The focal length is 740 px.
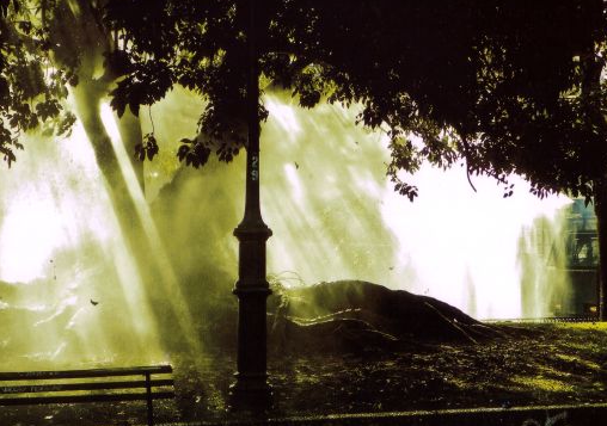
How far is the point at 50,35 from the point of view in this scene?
11.5 meters

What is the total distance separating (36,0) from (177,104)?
17.0 ft

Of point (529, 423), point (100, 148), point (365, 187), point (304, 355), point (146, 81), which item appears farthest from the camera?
point (365, 187)

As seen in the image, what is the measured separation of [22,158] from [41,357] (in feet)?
57.5

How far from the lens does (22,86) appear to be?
1038 cm

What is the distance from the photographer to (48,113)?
34.8ft

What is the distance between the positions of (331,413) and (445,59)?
433 cm

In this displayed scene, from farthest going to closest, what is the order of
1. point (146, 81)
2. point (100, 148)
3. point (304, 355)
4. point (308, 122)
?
point (308, 122) → point (100, 148) → point (304, 355) → point (146, 81)

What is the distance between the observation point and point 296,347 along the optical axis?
11974mm

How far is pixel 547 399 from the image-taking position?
8.01 metres

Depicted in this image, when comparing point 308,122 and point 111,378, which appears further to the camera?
point 308,122

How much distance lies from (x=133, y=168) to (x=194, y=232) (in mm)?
1830

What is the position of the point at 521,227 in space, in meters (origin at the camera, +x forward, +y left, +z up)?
(25.38, -7.43, -0.49)

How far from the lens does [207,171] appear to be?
50.4ft

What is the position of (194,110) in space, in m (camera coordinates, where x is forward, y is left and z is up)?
(17.78, 2.64, 2.48)

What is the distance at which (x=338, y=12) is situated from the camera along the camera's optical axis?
863cm

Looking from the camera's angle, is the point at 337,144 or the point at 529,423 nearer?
the point at 529,423

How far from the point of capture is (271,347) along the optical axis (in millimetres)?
11931

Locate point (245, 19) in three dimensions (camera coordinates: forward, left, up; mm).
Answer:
(8234, 647, 2153)

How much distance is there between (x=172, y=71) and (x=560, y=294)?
54.0ft

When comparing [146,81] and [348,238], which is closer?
[146,81]

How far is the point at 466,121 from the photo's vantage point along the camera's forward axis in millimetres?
9300

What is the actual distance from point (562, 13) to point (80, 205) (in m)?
16.0
